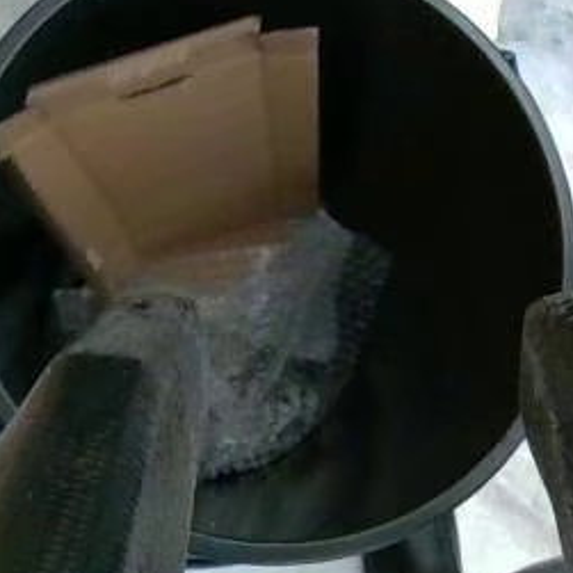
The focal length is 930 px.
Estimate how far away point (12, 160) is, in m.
0.402
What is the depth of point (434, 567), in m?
0.607
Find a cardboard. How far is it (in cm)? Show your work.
Position in the image: (174, 151)
Edges: (40, 209), (316, 121)
Span in the image = √((316 - 40)² + (209 - 121)²) = 290 px
Actual span ≈ 16.0 cm
Depth = focal length · actual span / span in the image = 930 · 16.0 / 290 = 51.3 cm
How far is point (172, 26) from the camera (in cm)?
46.9
